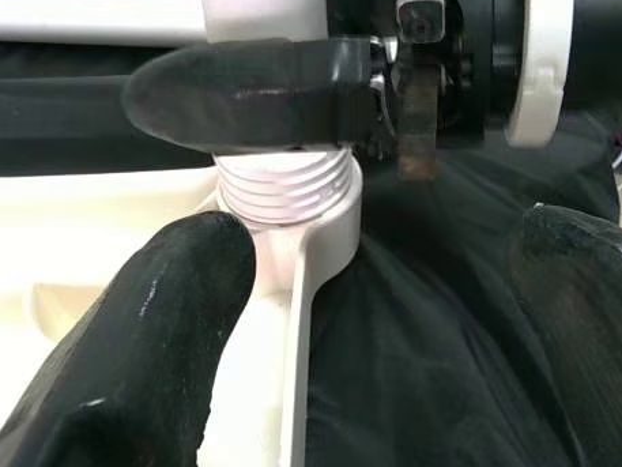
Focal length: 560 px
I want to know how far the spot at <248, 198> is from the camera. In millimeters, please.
It's 173mm away.
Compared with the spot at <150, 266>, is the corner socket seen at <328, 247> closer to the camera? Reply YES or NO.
NO
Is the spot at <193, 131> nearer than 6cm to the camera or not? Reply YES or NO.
NO
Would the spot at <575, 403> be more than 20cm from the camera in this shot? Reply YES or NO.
NO
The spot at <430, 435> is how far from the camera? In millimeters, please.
Approximately 169mm.
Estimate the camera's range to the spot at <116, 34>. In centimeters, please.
30.1cm from the camera.
